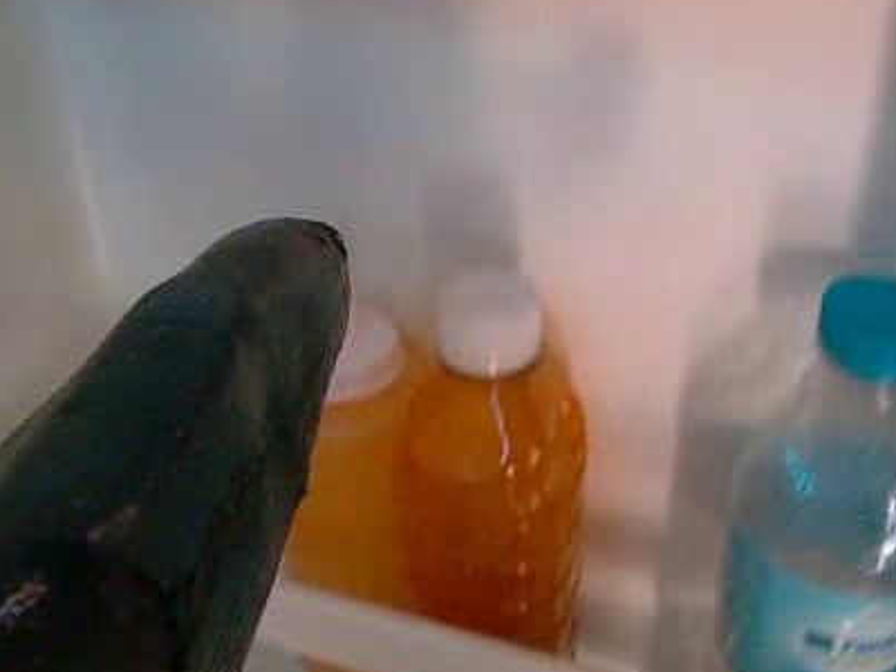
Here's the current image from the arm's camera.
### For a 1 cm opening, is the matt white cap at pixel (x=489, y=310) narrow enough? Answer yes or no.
No.

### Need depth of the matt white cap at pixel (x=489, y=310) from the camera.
24.9 cm.

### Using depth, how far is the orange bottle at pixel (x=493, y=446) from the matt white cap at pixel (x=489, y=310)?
3.9 cm.

